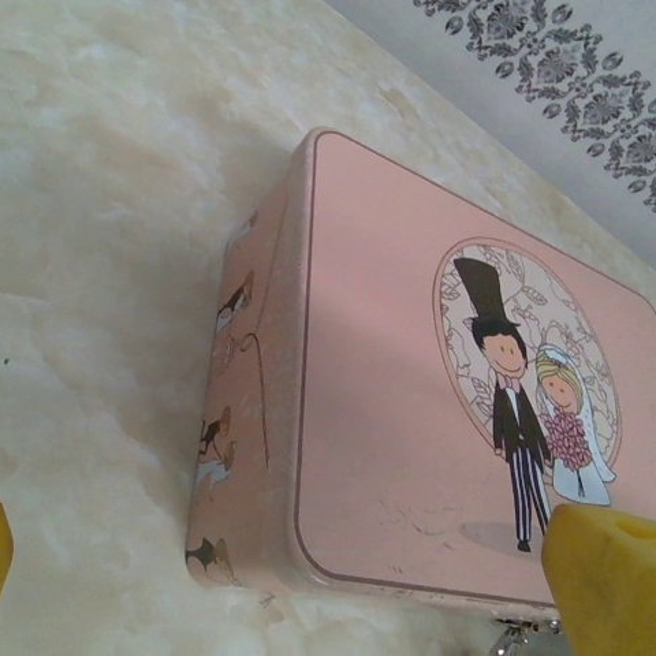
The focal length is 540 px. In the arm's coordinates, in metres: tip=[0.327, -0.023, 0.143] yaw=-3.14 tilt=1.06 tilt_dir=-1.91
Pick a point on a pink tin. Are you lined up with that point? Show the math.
Pink tin: pixel (418, 410)
Spot straight below the gripper: (88, 578)
Gap right in the picture ≈ 0.082 m
Gap up in the picture ≈ 0.053 m
Picture right, in the arm's axes = (cos(yaw), sin(yaw)) = (cos(-3.14), sin(-3.14)) = (-1.000, -0.002)
Picture up, in the arm's axes = (-sin(yaw), cos(yaw)) = (0.002, -1.000)
Move = gap right * picture right + gap up * picture up = 0.082 * (-1.000, -0.002) + 0.053 * (0.002, -1.000) = (-0.082, -0.053) m
Target = tip + move = (0.327, -0.023) + (-0.082, -0.053) = (0.245, -0.076) m
Distance to move = sqrt((-0.082)^2 + (-0.053)^2) = 0.098 m
Lined up (within 0.02 m)? 0.098 >= 0.02, so no
